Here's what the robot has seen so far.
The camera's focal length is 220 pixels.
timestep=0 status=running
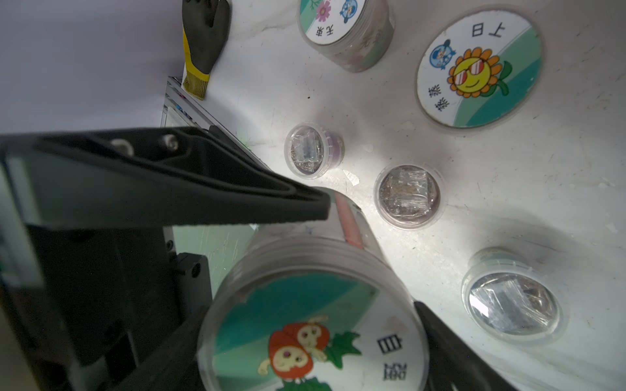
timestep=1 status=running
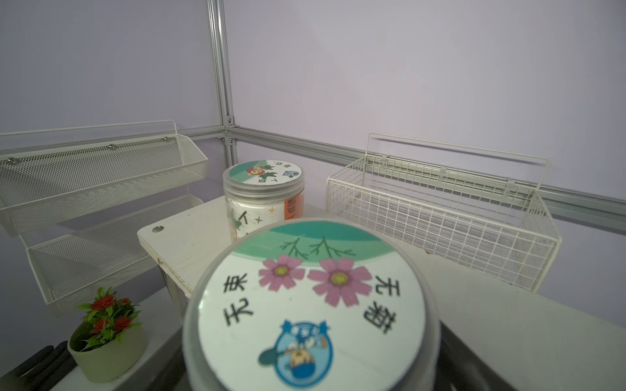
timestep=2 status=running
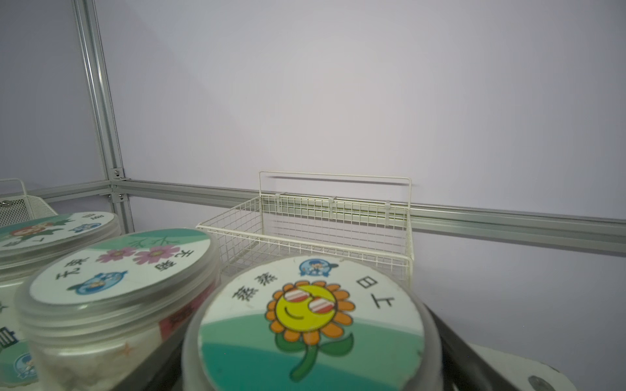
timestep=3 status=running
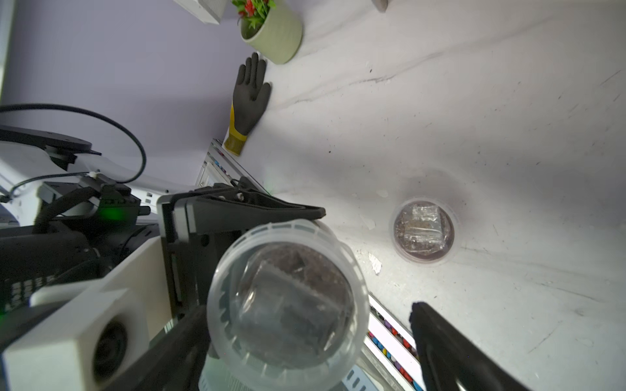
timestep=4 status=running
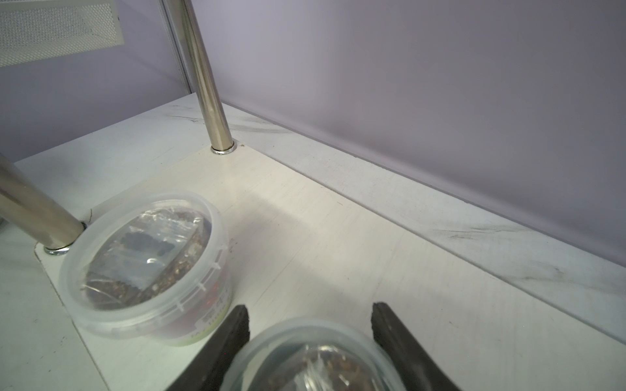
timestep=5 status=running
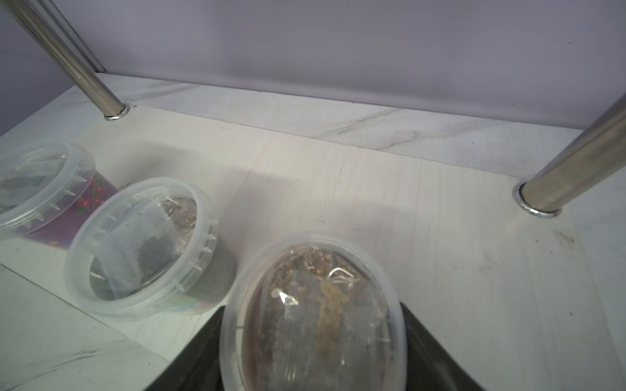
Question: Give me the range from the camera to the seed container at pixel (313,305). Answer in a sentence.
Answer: Measured from the camera, the seed container at pixel (313,305) is 3.4in away.

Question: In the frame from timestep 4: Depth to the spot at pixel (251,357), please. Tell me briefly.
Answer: The depth of the spot at pixel (251,357) is 3.0in.

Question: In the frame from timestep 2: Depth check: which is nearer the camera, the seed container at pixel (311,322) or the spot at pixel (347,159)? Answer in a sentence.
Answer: Of the seed container at pixel (311,322) and the spot at pixel (347,159), the shallower in depth is the seed container at pixel (311,322).

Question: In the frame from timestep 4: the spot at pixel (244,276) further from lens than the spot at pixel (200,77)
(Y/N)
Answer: N

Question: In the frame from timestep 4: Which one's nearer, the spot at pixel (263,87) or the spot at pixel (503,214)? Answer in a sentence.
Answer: When the spot at pixel (263,87) and the spot at pixel (503,214) are compared by distance to the camera, the closer is the spot at pixel (503,214).

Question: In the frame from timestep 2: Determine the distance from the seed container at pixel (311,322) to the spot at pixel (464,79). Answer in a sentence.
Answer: A string stretched from the seed container at pixel (311,322) to the spot at pixel (464,79) would measure 13.5in.

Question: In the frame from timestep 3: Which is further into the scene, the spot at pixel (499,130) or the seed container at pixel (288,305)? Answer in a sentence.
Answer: Ranking the spot at pixel (499,130) and the seed container at pixel (288,305) by depth, the farther comes out as the spot at pixel (499,130).

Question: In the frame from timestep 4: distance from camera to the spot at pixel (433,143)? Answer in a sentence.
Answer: Measured from the camera, the spot at pixel (433,143) is 13.0in away.

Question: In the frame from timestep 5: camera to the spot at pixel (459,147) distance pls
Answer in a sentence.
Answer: The spot at pixel (459,147) appears at a camera distance of 11.4in.

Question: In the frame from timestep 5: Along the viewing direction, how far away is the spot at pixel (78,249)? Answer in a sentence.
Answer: The camera is separated from the spot at pixel (78,249) by 4.3in.

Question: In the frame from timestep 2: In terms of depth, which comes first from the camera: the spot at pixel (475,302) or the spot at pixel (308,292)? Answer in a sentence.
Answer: Looking at the spot at pixel (475,302) and the spot at pixel (308,292), what sits nearer the lens is the spot at pixel (308,292).

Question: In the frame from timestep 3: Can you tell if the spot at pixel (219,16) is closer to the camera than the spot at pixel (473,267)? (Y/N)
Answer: N

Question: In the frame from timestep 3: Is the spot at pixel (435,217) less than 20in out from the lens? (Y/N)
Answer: Y

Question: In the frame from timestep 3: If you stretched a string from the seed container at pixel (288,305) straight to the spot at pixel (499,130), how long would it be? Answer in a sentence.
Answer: The estimated distance from the spot at pixel (499,130) to the seed container at pixel (288,305) is 11.7in.

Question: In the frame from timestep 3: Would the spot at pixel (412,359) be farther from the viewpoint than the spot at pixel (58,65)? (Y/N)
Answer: N

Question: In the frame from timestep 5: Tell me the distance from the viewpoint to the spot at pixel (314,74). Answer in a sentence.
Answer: The picture puts the spot at pixel (314,74) at a depth of 15.3in.

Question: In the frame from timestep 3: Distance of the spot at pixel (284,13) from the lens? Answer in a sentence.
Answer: The range from the camera to the spot at pixel (284,13) is 16.6in.

